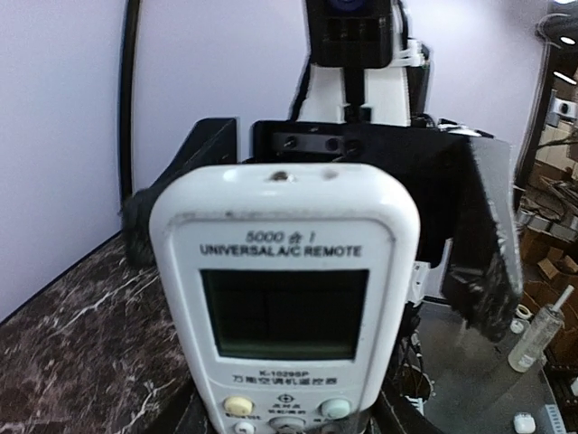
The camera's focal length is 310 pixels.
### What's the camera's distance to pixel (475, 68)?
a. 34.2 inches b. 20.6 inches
b

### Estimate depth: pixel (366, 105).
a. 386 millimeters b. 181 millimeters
b

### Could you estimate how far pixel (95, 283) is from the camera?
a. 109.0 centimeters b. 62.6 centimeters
b

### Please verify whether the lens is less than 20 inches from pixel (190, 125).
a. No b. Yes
a

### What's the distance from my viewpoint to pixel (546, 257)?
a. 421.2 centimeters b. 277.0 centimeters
b

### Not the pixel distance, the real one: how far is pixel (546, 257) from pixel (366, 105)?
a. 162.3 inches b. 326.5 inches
a

